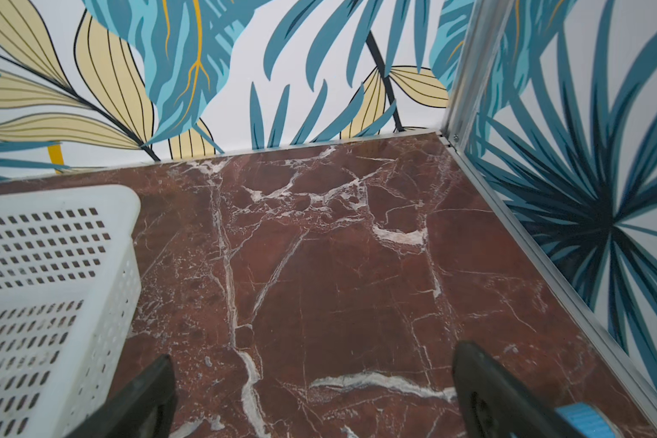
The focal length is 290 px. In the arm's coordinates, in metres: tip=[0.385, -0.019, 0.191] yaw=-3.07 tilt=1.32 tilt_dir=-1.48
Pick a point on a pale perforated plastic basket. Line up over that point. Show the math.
Pale perforated plastic basket: at (28, 280)
Where the gripper would land: below the picture
Gap right in the picture ≈ -0.309 m
Gap up in the picture ≈ 0.127 m
Picture right, in the arm's axes = (cos(yaw), sin(yaw)) = (cos(-3.07), sin(-3.07)) = (-0.997, -0.072)
Picture up, in the arm's axes = (-sin(yaw), cos(yaw)) = (0.072, -0.997)
Move = gap right × picture right + gap up × picture up = -0.309 × (-0.997, -0.072) + 0.127 × (0.072, -0.997) = (0.317, -0.104) m
New position = tip + move = (0.385, -0.019) + (0.317, -0.104) = (0.702, -0.123) m
Length of the move = √(0.317² + (-0.104)²) = 0.334 m
Already lined up (within 0.02 m)? 0.334 ≥ 0.02, so no
